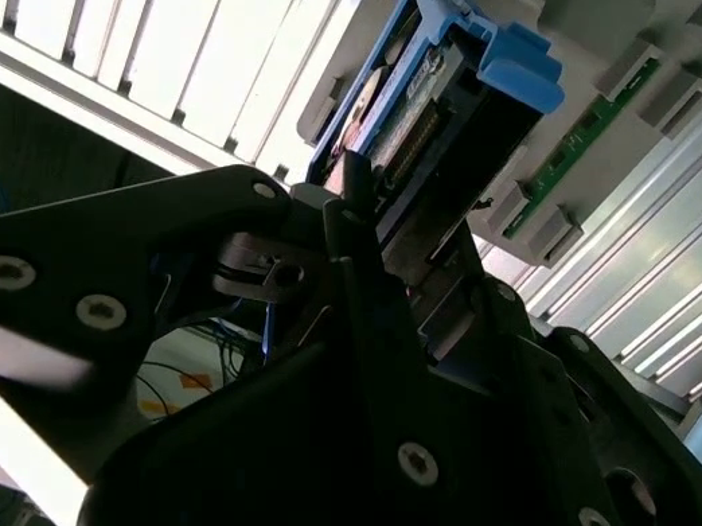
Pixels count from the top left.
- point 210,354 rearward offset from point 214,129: 1052 millimeters
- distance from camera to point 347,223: 114 millimeters
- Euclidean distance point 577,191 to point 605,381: 277 millimeters
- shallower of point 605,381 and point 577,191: point 605,381
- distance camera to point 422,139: 135 millimeters
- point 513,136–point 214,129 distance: 278 millimeters
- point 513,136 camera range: 130 millimeters
